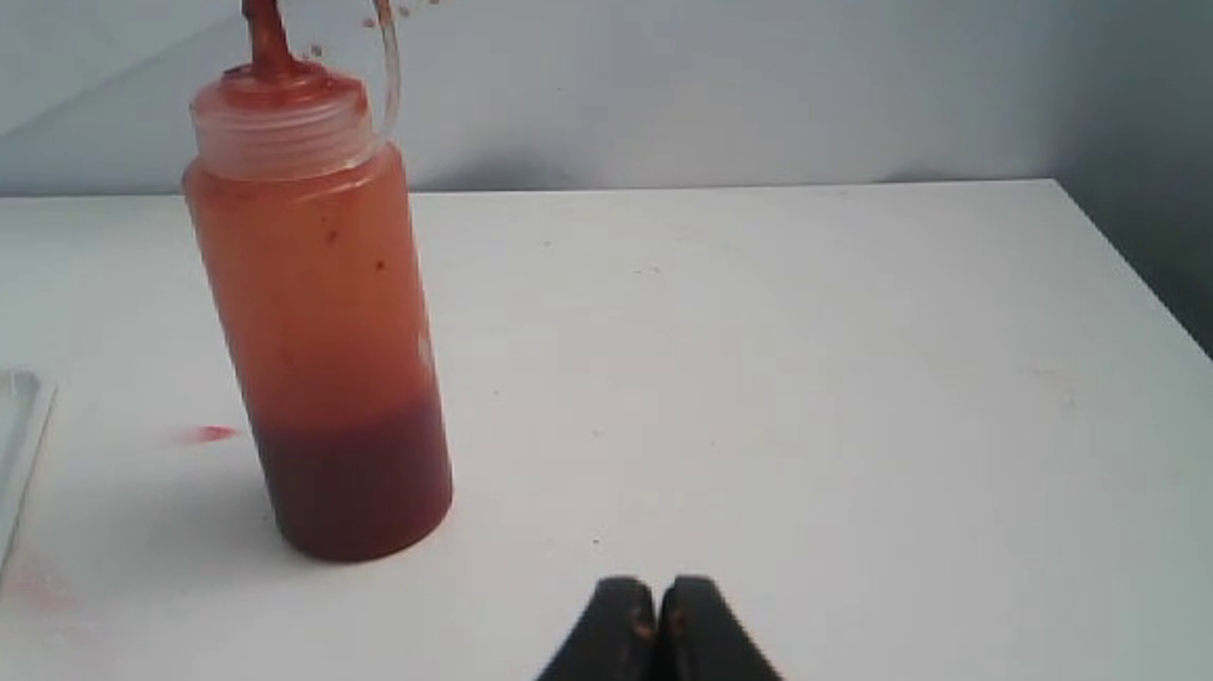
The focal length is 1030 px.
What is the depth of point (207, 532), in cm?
41.3
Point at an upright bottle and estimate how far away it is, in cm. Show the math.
Pixel: (324, 301)
Edges: (211, 287), (412, 233)
Size in pixels = √((412 − 211)² + (287 − 233)²) = 208 px
Real size ≈ 6.7 cm
Depth = focal length × real size ÷ size in pixels = 1030 × 6.7 ÷ 208 = 33.2 cm
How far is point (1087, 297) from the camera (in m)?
0.57
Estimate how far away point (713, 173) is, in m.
0.71
